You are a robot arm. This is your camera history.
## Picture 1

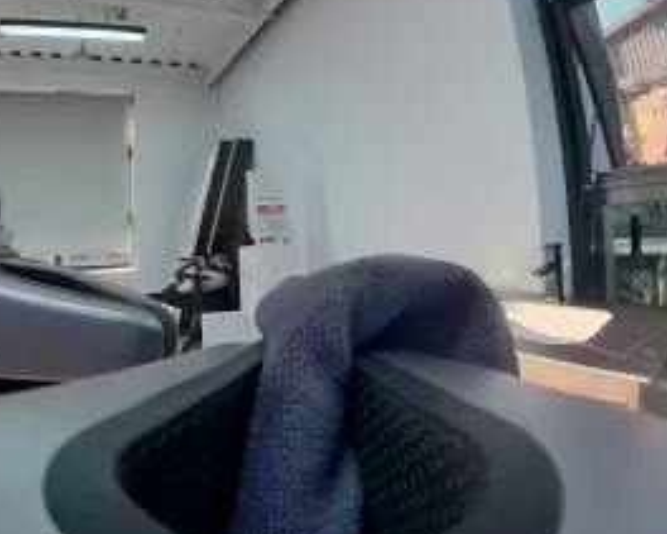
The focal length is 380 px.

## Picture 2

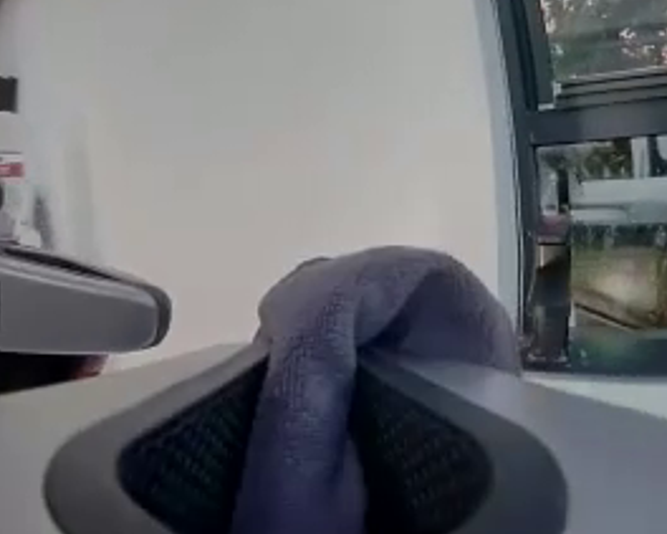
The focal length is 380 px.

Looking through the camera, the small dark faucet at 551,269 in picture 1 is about 1.17 m away.
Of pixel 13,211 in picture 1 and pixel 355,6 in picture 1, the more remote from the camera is pixel 13,211 in picture 1.
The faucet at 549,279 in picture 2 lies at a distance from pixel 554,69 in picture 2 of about 0.52 m.
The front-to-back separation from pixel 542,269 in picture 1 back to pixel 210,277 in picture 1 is 1.66 m.
